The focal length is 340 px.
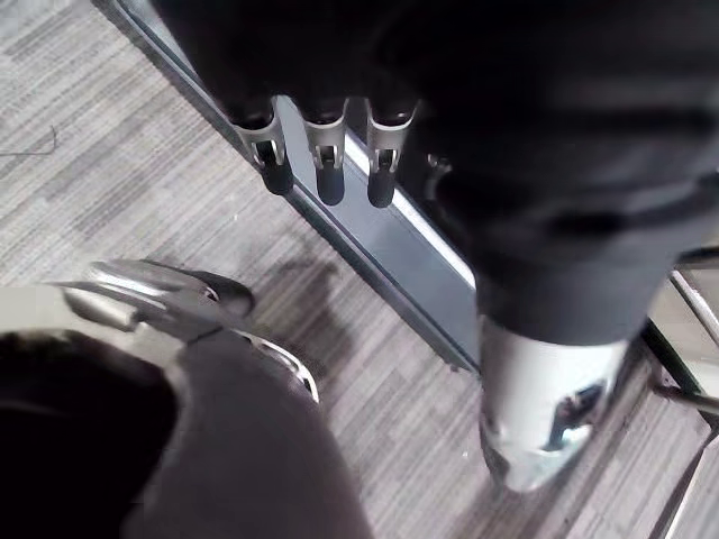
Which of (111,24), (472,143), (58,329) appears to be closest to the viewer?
(472,143)

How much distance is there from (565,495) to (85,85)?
1077mm

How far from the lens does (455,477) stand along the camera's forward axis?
59.6cm

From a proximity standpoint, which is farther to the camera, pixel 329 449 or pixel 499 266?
pixel 329 449

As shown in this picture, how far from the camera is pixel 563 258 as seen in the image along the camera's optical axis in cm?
6.4

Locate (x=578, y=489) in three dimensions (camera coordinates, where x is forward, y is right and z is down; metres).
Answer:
(0.664, 0.408, 0.408)

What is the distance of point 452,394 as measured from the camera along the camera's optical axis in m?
0.60

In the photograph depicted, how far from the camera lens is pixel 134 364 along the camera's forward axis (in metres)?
0.13

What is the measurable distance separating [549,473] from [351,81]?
0.406 ft

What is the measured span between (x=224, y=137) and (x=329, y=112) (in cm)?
51.4

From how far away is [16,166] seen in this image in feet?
1.57

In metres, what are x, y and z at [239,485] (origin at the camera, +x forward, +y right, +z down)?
(0.095, -0.036, 0.057)

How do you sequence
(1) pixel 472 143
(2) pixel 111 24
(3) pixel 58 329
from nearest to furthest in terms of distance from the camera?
(1) pixel 472 143
(3) pixel 58 329
(2) pixel 111 24

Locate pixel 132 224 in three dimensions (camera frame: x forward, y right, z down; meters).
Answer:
(0.516, -0.359, -0.085)

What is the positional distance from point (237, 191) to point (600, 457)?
850mm

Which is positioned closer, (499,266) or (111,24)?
(499,266)

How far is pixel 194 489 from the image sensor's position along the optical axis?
0.09 metres

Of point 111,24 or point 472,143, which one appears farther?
point 111,24

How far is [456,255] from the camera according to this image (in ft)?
1.68

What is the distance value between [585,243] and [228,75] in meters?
0.09

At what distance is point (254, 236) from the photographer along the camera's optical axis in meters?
0.56

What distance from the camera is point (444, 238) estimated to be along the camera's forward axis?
0.51m

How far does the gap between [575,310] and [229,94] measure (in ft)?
0.33
